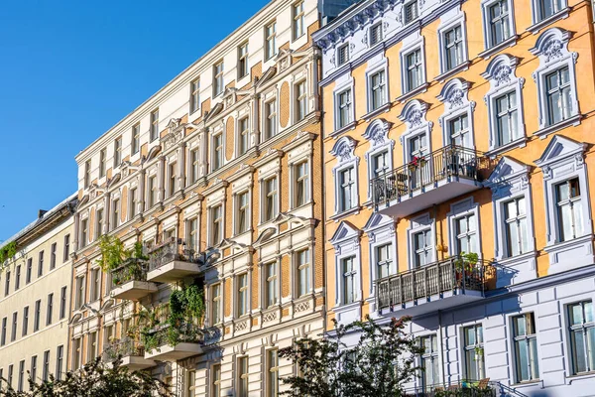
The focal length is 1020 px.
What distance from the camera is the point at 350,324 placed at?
32.6m

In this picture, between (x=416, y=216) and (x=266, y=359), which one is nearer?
(x=416, y=216)

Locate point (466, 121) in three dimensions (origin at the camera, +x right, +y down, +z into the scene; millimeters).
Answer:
(5249, -2386, 31812)

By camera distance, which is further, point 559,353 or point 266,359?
point 266,359

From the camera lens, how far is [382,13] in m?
36.2

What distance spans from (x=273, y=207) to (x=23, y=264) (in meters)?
29.9

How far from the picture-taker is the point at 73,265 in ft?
189

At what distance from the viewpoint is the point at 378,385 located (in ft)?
93.2

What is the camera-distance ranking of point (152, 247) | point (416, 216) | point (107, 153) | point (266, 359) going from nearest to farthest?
1. point (416, 216)
2. point (266, 359)
3. point (152, 247)
4. point (107, 153)

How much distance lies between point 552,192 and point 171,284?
2235cm

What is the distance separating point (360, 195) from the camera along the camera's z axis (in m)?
35.5

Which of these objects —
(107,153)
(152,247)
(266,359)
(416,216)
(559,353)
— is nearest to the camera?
(559,353)

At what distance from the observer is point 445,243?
3147 cm

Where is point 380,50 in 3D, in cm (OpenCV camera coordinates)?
(291, -521, 3600)

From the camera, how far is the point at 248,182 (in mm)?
42031

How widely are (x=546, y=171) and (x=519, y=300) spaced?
12.1ft

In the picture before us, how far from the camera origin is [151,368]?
4684cm

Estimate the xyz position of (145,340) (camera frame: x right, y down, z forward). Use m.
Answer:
(-6.72, 6.28, 45.25)

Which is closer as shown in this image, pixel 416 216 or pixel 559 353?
pixel 559 353

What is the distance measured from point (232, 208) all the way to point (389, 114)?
10.3 m

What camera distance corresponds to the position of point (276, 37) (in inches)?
1671

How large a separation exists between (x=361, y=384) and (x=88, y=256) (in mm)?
30310

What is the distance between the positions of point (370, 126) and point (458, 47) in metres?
4.57
